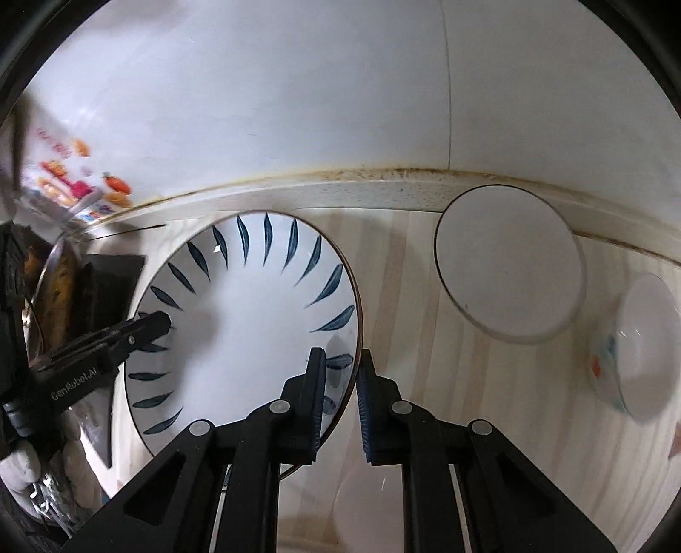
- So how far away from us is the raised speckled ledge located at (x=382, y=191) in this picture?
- 21.7 centimetres
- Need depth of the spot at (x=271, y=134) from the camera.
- 18.2 centimetres
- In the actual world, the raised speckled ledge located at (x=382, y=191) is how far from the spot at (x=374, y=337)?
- 12.5 centimetres
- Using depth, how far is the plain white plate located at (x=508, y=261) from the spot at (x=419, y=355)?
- 11.2 centimetres
